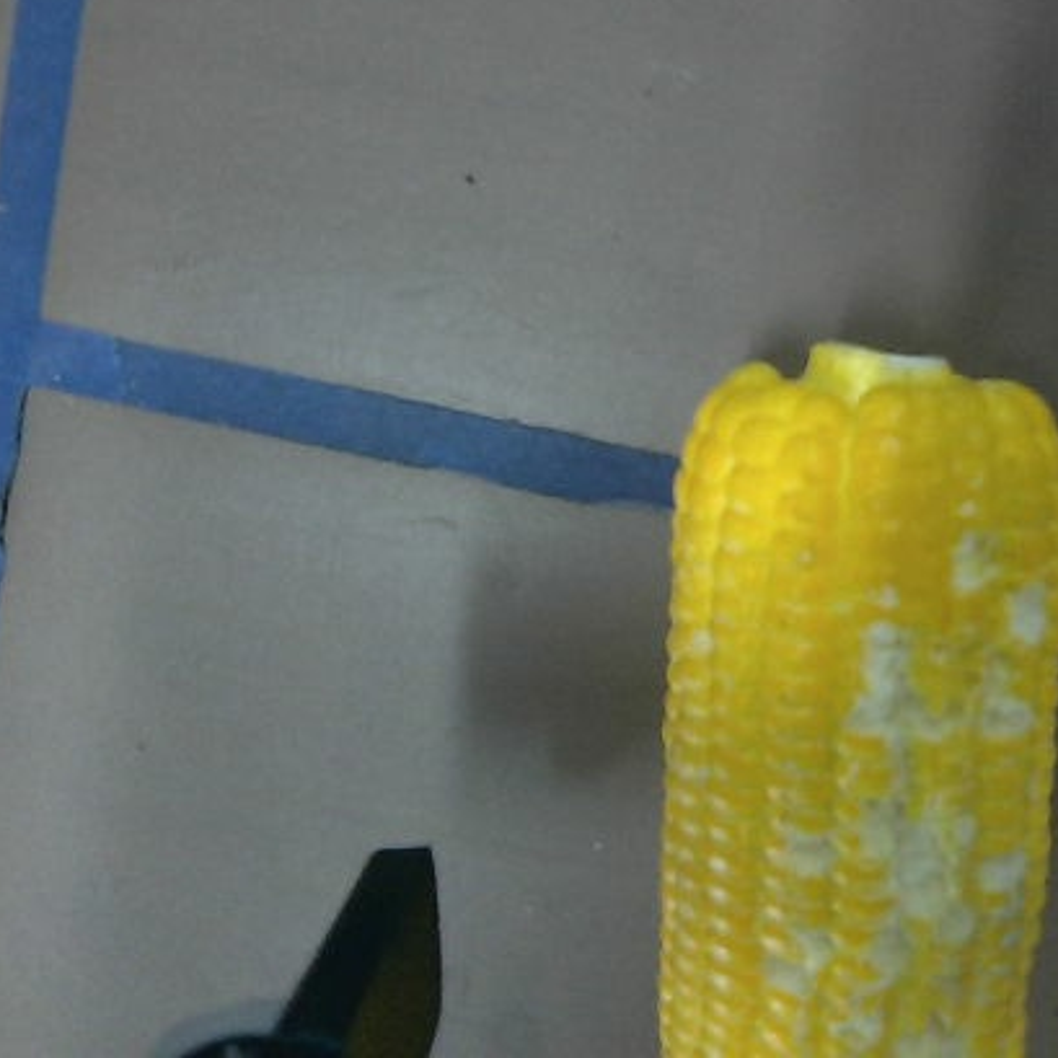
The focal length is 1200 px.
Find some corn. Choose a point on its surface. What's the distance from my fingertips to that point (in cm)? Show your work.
Where the fingertips would meet: at (793, 872), depth ≈ 16.0 cm
Corn: at (875, 508), depth ≈ 13.9 cm
Ahead = object depth - fingertip depth = 13.9 - 16.0 = -2.1 cm
Right of the fingertips ≈ 0.8 cm
Down from the fingertips ≈ -5.0 cm
Straight-line distance = √(ahead² + right² + down²) = √((-2.1)² + 0.8² + (-5.0)²) = 5.5 cm
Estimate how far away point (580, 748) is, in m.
0.188
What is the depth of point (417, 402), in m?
0.182
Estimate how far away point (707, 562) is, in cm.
15.0
